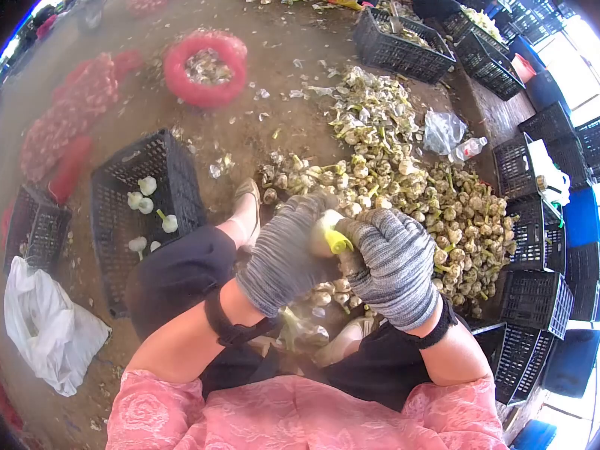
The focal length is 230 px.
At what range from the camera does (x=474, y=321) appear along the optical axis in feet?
2.288

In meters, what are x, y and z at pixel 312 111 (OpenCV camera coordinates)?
(0.046, -0.418, 0.775)

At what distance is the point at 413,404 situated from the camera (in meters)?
0.265

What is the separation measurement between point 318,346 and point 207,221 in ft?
1.623

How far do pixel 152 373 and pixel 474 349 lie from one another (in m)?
0.390

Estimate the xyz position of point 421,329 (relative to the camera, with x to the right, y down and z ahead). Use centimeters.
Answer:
(12.5, 10.6, 19.5)

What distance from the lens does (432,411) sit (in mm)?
190

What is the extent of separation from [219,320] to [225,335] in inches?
0.73

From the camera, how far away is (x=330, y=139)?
0.749 m

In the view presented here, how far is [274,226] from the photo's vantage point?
221mm

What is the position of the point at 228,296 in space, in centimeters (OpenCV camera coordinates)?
(-7.0, 6.9, 21.1)

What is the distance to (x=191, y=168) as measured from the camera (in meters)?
0.663

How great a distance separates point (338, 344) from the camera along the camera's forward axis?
55.2 centimetres

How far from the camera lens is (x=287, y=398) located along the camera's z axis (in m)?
0.246

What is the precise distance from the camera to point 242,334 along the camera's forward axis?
0.688ft
